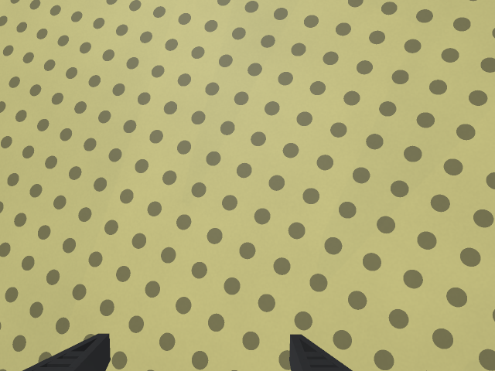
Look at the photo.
The camera sees the surface at (158, 269) at a depth of 115 millimetres.
The picture puts the surface at (187, 228) at a depth of 116 millimetres.
Judging by eye, the surface at (339, 320) is 101 millimetres from the camera.
Taking depth into account, the surface at (242, 363) and the surface at (3, 190) are 104 millimetres apart.
Looking through the camera, the surface at (3, 190) is about 134 millimetres away.
The distance from the camera to the surface at (23, 295) is 122 millimetres.
The estimated depth of the surface at (253, 183) from the camera is 116 millimetres.
